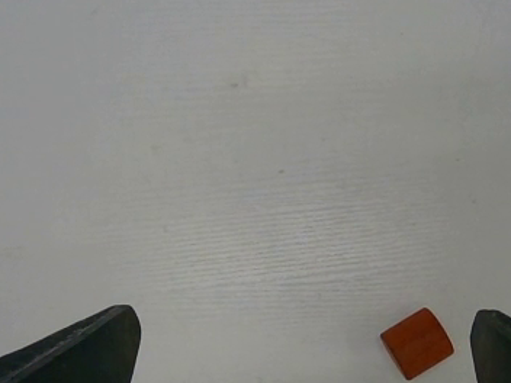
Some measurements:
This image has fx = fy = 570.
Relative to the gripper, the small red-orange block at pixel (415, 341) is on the right.
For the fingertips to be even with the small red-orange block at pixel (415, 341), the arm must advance 7 cm.
